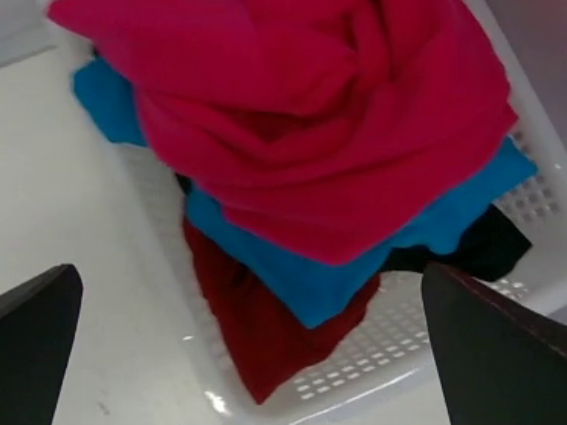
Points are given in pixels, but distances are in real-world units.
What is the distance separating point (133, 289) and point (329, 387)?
19.6 centimetres

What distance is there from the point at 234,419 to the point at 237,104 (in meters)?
0.186

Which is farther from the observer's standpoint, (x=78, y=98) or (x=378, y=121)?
(x=78, y=98)

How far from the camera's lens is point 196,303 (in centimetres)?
36.8

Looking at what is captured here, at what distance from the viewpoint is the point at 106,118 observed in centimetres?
36.4

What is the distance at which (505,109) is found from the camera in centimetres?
30.5

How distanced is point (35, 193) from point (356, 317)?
293 mm

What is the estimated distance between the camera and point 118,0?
309 millimetres

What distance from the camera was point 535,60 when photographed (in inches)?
16.82

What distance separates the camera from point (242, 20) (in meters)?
0.291

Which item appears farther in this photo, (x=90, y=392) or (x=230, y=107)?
(x=90, y=392)

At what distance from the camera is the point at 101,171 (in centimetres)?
50.3

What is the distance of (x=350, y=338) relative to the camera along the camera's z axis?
0.409 metres

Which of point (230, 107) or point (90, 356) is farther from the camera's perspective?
point (90, 356)

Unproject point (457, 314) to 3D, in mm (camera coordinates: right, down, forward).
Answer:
(37, 22, 130)

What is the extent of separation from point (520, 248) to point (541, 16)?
15.7 centimetres

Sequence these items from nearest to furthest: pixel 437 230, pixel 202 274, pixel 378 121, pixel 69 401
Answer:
pixel 378 121 → pixel 437 230 → pixel 202 274 → pixel 69 401

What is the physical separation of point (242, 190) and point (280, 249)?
0.059 meters

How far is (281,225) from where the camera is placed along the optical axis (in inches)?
11.43

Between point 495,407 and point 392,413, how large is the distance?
1.321ft

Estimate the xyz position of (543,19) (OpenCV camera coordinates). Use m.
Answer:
(0.173, -0.130, 0.402)

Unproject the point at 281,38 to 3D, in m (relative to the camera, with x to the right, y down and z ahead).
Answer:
(-0.001, -0.086, 0.290)

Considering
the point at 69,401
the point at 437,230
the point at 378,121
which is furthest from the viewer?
the point at 69,401
